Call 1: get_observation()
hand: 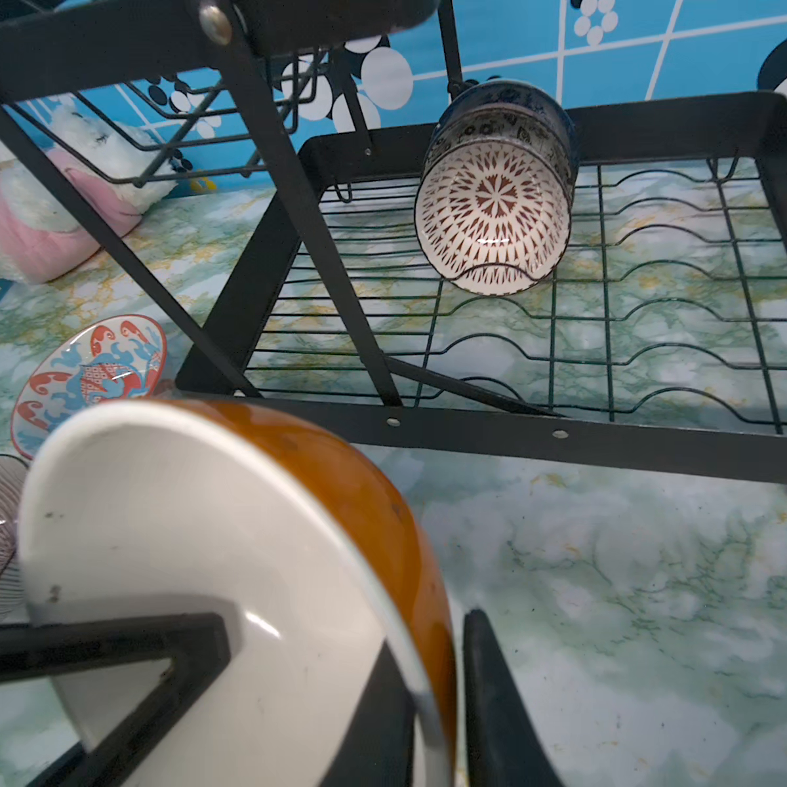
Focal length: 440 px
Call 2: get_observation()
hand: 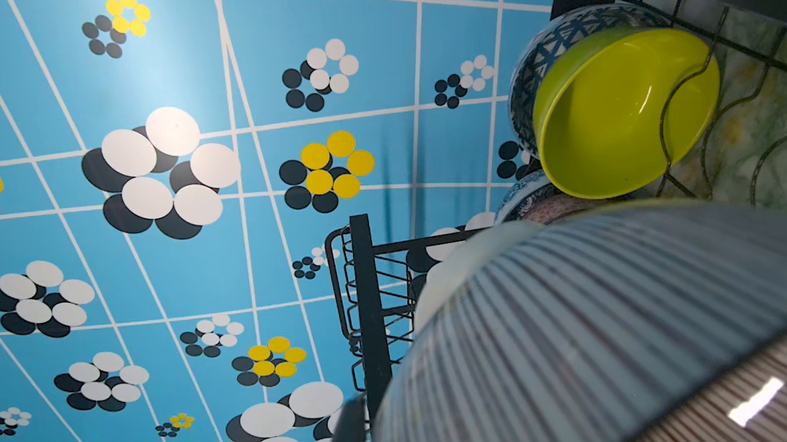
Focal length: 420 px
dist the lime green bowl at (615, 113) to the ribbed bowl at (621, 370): 31 centimetres
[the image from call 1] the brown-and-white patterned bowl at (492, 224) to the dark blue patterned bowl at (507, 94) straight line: 8 centimetres
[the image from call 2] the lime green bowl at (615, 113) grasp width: 11 centimetres
